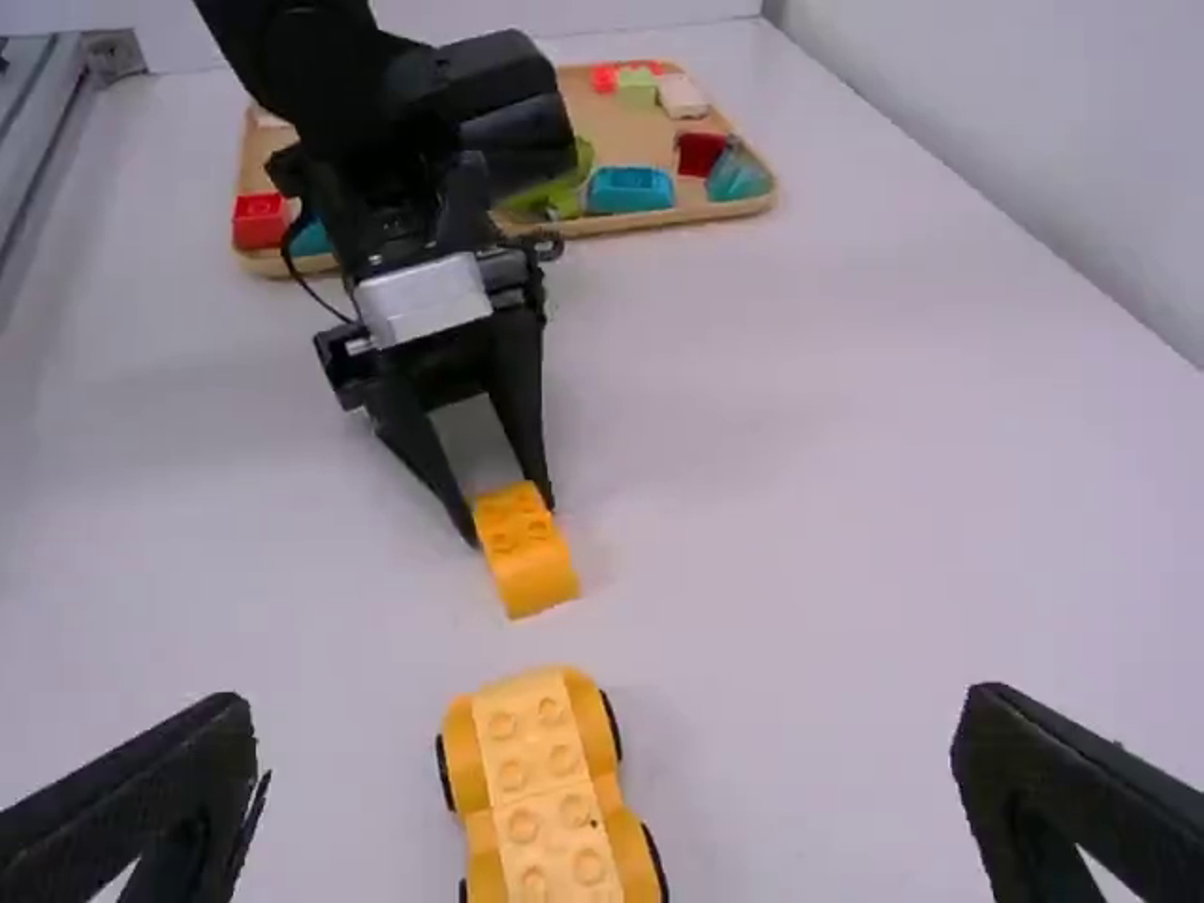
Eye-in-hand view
Depth comparison of the orange-yellow block seen at (523, 546) and the yellow car: the farther is the orange-yellow block.
The orange-yellow block seen at (523, 546) is roughly 3.2 cm across.
The physical length of the orange-yellow block seen at (523, 546) comes to roughly 5.5 cm.
